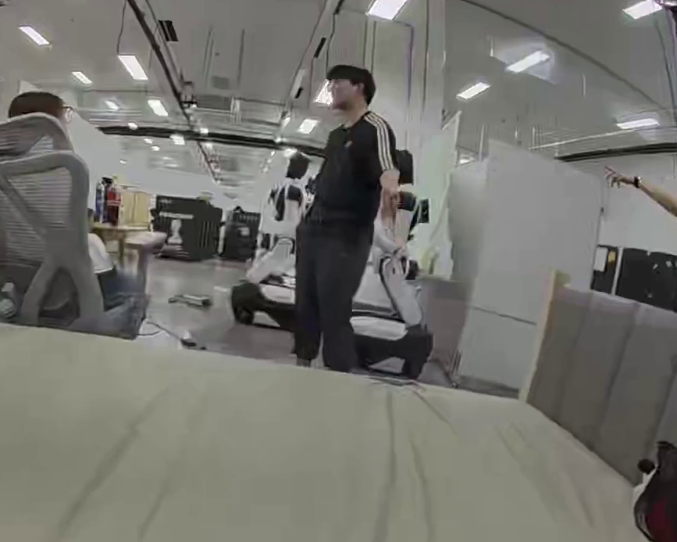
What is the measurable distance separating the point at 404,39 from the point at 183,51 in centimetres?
412.5

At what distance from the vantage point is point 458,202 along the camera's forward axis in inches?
144.99

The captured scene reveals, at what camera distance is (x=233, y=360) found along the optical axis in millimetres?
1015

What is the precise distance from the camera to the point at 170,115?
25.680 feet

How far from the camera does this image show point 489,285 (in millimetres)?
3159

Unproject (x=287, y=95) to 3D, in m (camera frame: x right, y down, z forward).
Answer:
(-0.770, -3.380, 8.275)

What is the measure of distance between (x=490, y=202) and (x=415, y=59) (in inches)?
148.67

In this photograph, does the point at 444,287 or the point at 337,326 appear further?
the point at 444,287

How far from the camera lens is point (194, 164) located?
7929mm

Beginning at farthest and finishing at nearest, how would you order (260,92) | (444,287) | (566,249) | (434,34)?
(260,92), (434,34), (444,287), (566,249)

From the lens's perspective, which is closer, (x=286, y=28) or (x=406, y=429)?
(x=406, y=429)

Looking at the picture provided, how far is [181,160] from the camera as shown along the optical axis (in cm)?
784.4

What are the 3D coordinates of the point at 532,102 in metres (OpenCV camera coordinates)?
(3.807, -3.235, 7.888)

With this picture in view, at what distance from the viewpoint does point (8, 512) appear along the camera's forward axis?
0.294m

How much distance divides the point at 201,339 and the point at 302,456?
2.567 m

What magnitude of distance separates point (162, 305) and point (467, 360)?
2.715 meters

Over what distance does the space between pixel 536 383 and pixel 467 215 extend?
8.082ft

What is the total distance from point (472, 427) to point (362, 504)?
46.7 cm

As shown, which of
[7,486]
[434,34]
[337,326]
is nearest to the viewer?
[7,486]

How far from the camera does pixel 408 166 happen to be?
313.8cm

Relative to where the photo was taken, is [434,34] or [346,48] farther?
[346,48]

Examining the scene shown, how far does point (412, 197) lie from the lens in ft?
9.792

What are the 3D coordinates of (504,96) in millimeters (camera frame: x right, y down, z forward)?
(3238, -3296, 7925)
